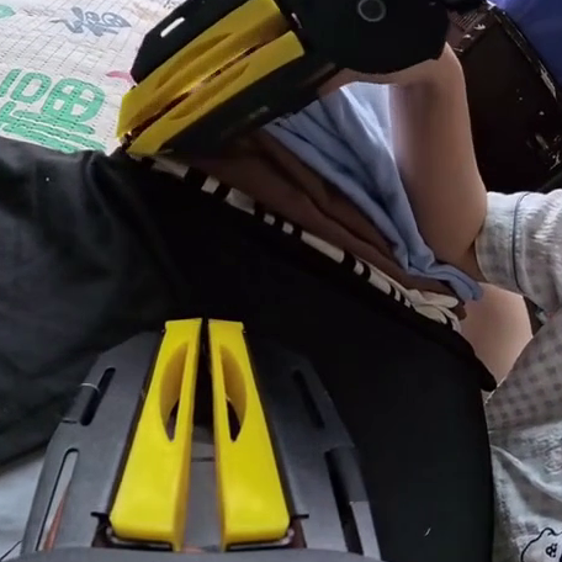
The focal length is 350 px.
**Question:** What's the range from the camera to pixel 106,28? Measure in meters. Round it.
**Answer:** 0.29 meters.

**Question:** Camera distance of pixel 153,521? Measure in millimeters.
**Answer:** 53 millimeters.

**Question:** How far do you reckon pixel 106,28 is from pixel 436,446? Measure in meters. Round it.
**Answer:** 0.49 meters.

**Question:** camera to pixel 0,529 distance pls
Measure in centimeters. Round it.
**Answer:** 7 centimeters.

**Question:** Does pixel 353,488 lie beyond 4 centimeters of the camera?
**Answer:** Yes.

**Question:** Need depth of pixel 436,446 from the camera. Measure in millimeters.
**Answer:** 221 millimeters.

